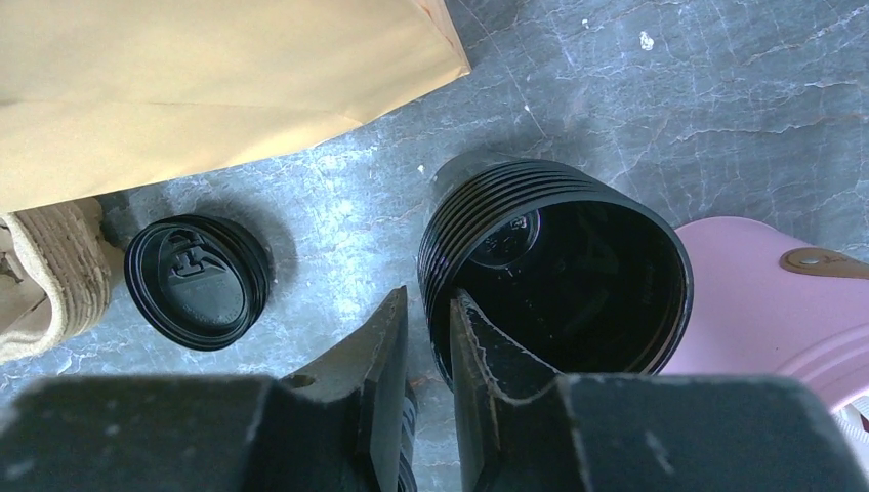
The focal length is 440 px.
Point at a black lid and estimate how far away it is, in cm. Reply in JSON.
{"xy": [197, 274], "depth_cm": 29.4}
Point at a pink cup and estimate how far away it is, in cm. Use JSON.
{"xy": [780, 320], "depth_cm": 16.4}
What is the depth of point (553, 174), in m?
0.156
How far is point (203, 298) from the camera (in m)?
0.304
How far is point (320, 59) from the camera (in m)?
0.100
